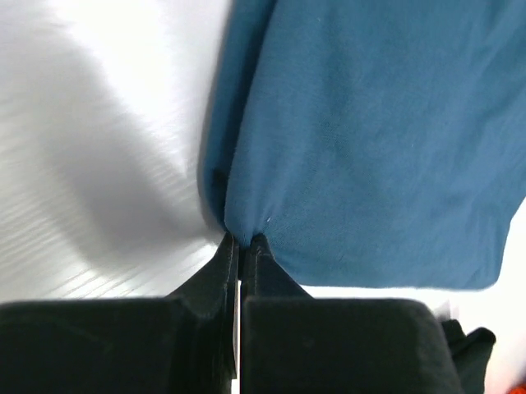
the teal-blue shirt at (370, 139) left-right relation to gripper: right
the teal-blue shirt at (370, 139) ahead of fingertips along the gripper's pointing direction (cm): 5.2
